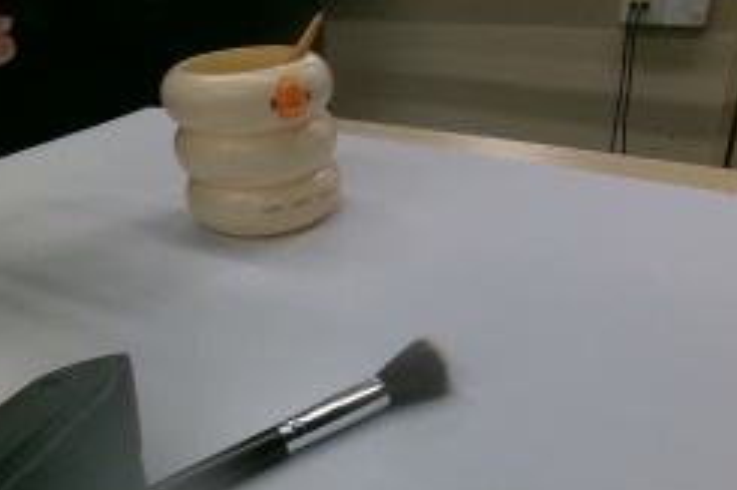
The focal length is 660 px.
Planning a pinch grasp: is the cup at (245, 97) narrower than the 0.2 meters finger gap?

Yep.

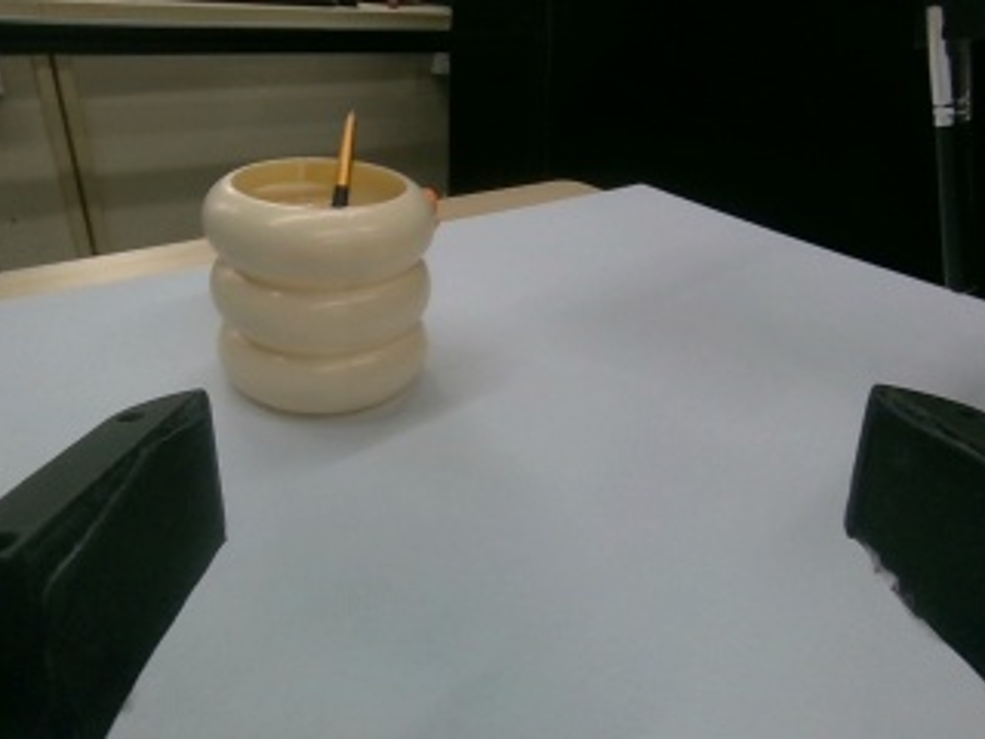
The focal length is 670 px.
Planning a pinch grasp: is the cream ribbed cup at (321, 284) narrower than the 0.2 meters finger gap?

Yep.

